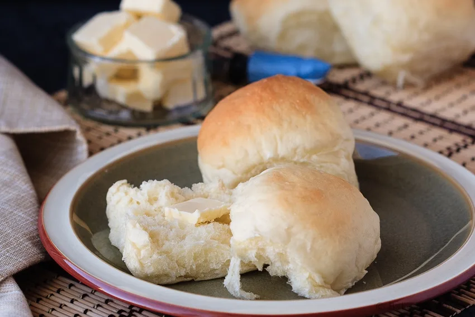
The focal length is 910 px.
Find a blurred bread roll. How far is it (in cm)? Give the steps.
Position in the image: (275, 132)
Edge pixels: (198, 138), (348, 126)
Span in pixels = sqrt((348 - 198)^2 + (138 - 126)^2) = 150 px
True span: about 6.7 cm
Distance from the camera = focal length * true span / span in pixels = 910 * 6.7 / 150 = 40.6 cm
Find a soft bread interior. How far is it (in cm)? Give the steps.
Position in the image: (165, 236)
Edge pixels: (107, 206), (253, 268)
Span in pixels = sqrt((253 - 107)^2 + (268 - 206)^2) = 159 px
True span: about 6.4 cm
Distance from the camera = focal length * true span / span in pixels = 910 * 6.4 / 159 = 36.6 cm
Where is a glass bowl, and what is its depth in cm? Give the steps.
Position in the image: (145, 98)
Edge pixels: (68, 91), (210, 76)
Span in pixels = sqrt((210 - 68)^2 + (91 - 76)^2) = 143 px
True span: about 8.0 cm
Distance from the camera = focal length * true span / span in pixels = 910 * 8.0 / 143 = 50.9 cm
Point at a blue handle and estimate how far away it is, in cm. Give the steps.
Position in the image: (284, 66)
Edge pixels: (247, 65), (329, 68)
Span in pixels = sqrt((329 - 247)^2 + (68 - 65)^2) = 82 px
True span: about 4.9 cm
Distance from the camera = focal length * true span / span in pixels = 910 * 4.9 / 82 = 54.4 cm
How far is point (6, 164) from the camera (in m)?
0.423
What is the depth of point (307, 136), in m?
0.402
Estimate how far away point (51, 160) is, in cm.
46.5
